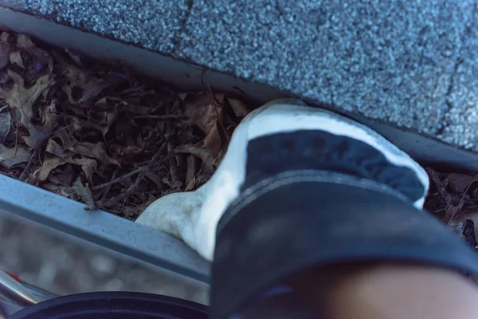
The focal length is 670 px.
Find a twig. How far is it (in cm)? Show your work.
Pixel: (126, 175)
Edges: (92, 190), (168, 158)
Apparent size = √((168 - 92)² + (190 - 158)²) = 82 px
Real size ≈ 7.5 cm
Distance = focal length · real size / apparent size = 670 · 7.5 / 82 = 61.3 cm
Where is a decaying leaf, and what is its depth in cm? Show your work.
Pixel: (205, 120)
Edges: (196, 96), (218, 155)
Apparent size = √((218 - 196)² + (155 - 96)²) = 63 px
Real size ≈ 5.8 cm
Distance = focal length · real size / apparent size = 670 · 5.8 / 63 = 61.7 cm
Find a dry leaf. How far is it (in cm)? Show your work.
Pixel: (60, 161)
Edges: (35, 171), (95, 164)
Apparent size = √((95 - 35)² + (171 - 164)²) = 60 px
Real size ≈ 5.6 cm
Distance = focal length · real size / apparent size = 670 · 5.6 / 60 = 62.5 cm
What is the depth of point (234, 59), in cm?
52.9
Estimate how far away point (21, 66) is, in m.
0.641
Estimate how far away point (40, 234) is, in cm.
57.3
